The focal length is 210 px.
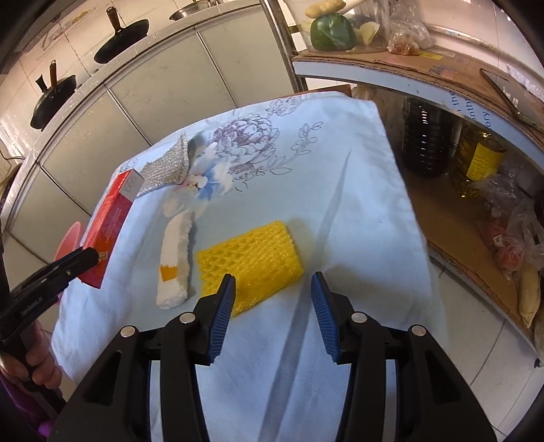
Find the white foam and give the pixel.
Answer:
(175, 261)

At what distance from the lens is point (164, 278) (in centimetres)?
15.6

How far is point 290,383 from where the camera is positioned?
0.316 feet

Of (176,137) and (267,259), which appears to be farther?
(176,137)

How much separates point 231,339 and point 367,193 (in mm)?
144

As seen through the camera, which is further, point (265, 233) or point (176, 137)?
point (176, 137)

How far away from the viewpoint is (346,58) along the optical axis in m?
0.27

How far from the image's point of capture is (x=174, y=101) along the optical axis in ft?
2.11

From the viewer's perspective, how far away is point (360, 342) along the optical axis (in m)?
0.06

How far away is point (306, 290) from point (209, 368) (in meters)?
0.09

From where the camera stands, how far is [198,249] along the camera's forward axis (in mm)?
181

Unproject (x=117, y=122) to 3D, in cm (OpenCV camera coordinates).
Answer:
(-56.8, -37.2, 54.6)

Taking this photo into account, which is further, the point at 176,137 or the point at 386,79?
the point at 176,137

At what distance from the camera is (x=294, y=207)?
0.560 ft

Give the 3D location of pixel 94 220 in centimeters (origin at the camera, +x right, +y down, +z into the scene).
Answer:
(-20.3, -0.4, 17.5)

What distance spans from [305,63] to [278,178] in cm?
33.6

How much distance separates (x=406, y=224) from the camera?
0.12m

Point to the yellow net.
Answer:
[250, 263]

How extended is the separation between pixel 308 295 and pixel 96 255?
198mm
